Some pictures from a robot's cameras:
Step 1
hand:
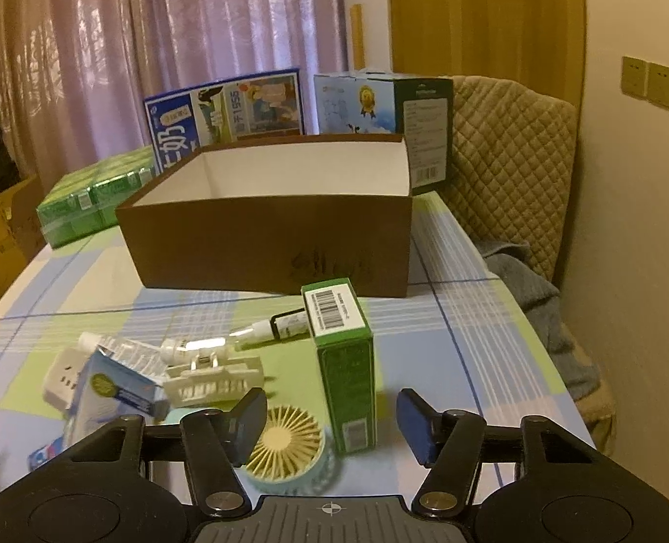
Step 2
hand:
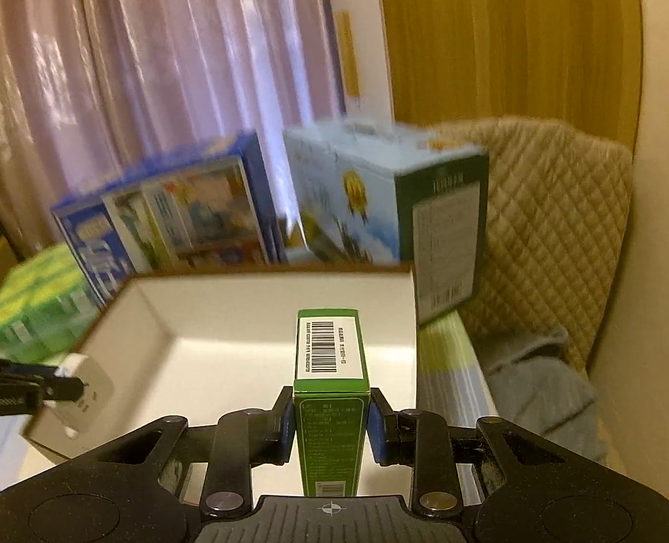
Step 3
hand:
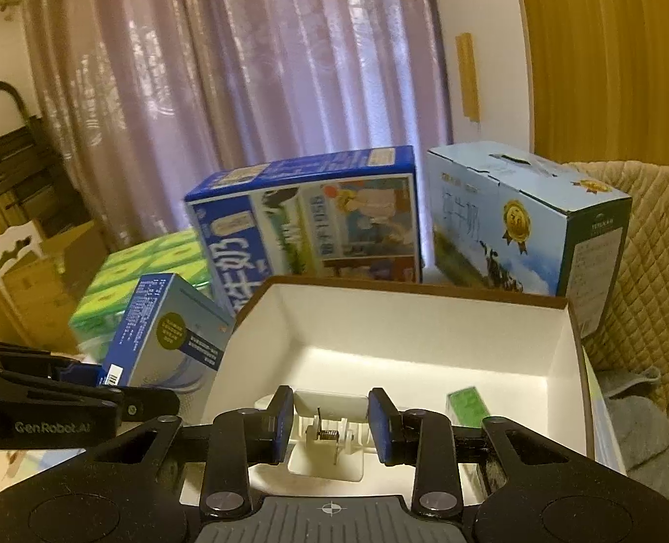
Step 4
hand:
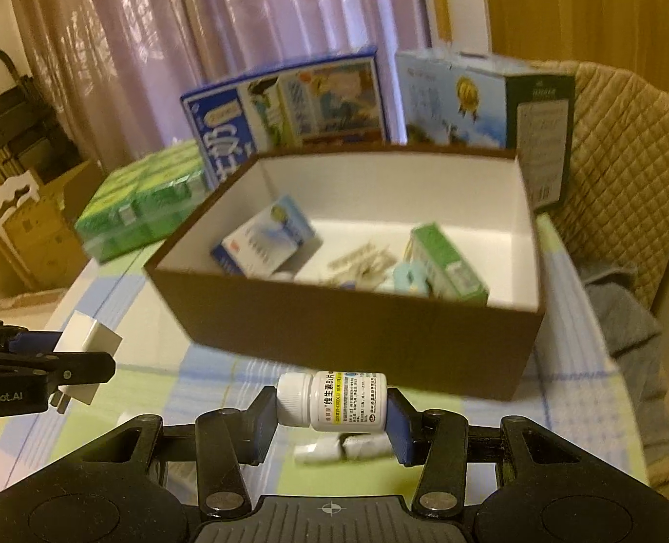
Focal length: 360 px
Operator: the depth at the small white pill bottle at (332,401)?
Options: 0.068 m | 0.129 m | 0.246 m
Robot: 0.129 m
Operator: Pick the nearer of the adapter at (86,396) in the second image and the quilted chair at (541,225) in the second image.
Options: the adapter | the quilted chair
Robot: the adapter
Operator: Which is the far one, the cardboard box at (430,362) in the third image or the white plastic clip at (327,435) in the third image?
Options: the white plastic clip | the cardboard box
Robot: the cardboard box
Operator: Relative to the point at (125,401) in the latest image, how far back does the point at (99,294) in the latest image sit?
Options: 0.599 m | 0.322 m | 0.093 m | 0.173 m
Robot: 0.173 m
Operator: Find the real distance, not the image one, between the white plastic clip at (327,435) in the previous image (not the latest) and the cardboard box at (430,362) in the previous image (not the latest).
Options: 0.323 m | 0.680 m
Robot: 0.323 m
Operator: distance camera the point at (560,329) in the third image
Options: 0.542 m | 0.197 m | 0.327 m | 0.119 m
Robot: 0.327 m
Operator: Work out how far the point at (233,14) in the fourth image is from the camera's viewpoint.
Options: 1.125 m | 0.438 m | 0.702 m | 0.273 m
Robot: 1.125 m
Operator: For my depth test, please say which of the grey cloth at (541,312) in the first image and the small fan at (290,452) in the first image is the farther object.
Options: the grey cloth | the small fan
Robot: the grey cloth
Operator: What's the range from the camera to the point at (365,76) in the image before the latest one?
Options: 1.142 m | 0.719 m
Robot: 1.142 m
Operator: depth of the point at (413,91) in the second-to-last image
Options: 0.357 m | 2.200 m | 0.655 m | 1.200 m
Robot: 1.200 m
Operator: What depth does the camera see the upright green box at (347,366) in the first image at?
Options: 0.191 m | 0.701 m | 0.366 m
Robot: 0.191 m
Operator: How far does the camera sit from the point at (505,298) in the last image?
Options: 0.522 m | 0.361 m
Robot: 0.361 m
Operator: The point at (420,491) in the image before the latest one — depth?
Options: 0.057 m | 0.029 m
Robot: 0.057 m
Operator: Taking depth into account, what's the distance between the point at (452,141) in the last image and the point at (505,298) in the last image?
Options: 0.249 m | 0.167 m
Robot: 0.249 m
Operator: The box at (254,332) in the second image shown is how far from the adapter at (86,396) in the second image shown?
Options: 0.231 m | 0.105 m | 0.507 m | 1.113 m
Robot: 0.231 m
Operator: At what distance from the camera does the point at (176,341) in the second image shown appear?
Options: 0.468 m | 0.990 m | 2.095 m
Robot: 0.468 m
